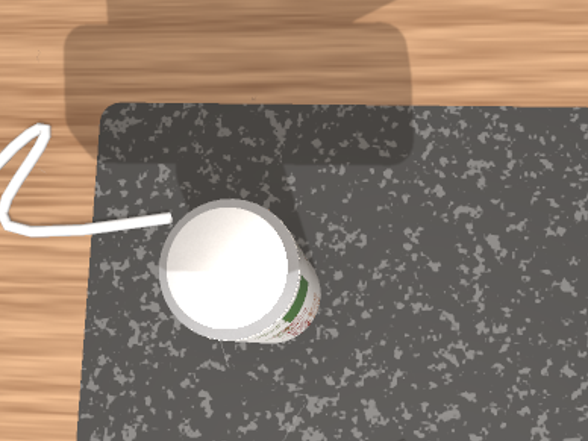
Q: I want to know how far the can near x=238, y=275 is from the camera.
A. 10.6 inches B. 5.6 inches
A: A.
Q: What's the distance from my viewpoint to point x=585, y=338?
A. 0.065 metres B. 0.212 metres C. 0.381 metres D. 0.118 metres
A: C.
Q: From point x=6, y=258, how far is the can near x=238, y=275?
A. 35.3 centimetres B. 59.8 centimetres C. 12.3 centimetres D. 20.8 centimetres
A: D.
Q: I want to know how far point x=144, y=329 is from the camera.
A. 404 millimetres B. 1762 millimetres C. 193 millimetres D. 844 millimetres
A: A.
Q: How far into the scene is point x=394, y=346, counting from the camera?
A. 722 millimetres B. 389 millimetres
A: B.
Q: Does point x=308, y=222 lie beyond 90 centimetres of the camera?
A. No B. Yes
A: A.
